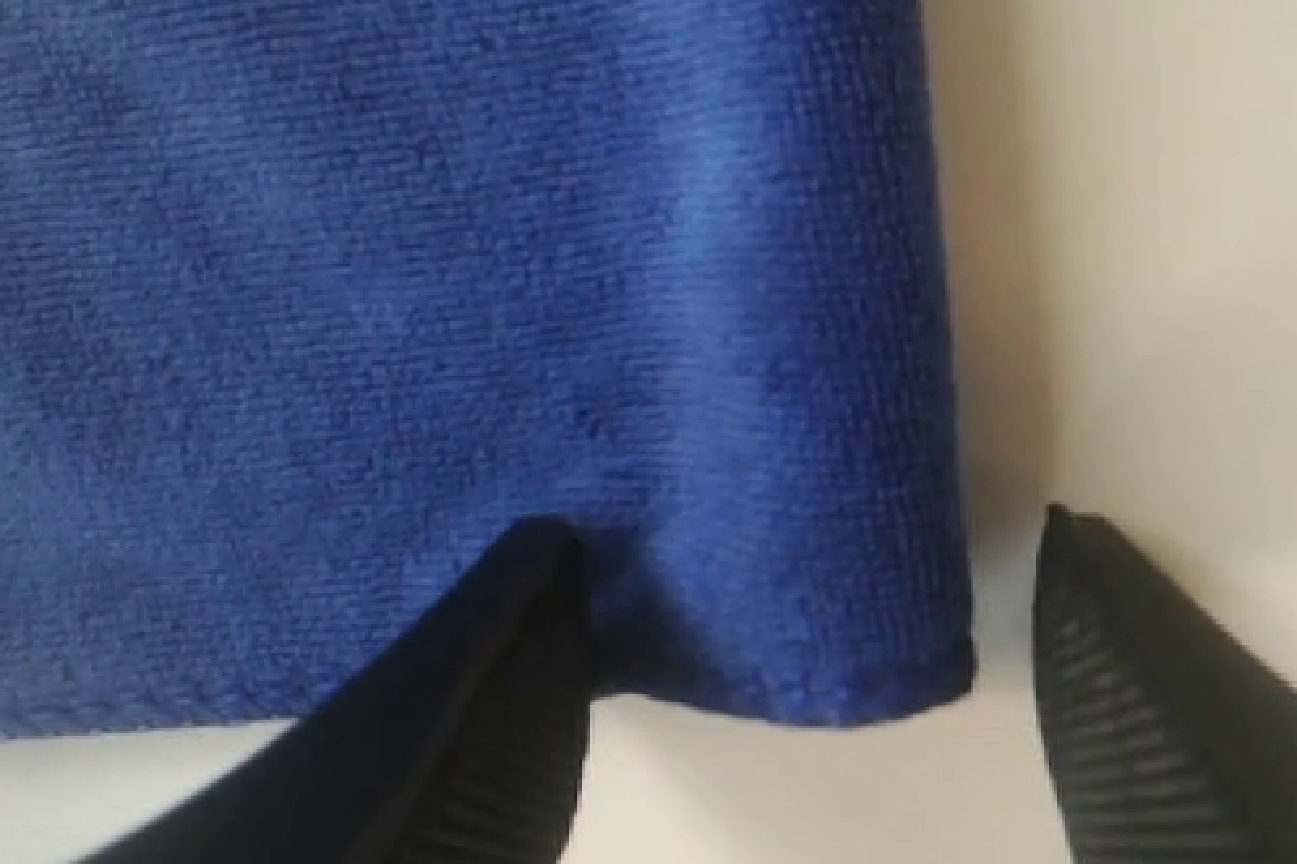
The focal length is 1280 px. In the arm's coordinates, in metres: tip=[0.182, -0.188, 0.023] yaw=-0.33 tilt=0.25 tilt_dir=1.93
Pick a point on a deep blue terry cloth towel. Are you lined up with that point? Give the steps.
Deep blue terry cloth towel: at (450, 173)
Going straight down, the gripper lands at: (808, 608)
Gap right in the picture ~ -0.034 m
Gap up in the picture ~ 0.039 m
Picture right, in the arm's axes = (cos(yaw), sin(yaw)) = (cos(-0.33), sin(-0.33)) = (0.946, -0.324)
Picture up, in the arm's axes = (-sin(yaw), cos(yaw)) = (0.324, 0.946)
Move = gap right * picture right + gap up * picture up = -0.034 * (0.946, -0.324) + 0.039 * (0.324, 0.946) = (-0.020, 0.048) m
New position = tip + move = (0.182, -0.188) + (-0.020, 0.048) = (0.162, -0.140) m
Distance to move = sqrt((-0.020)**2 + 0.048**2) = 0.052 m
Lined up (within 0.02 m)? 0.052 >= 0.02, so no
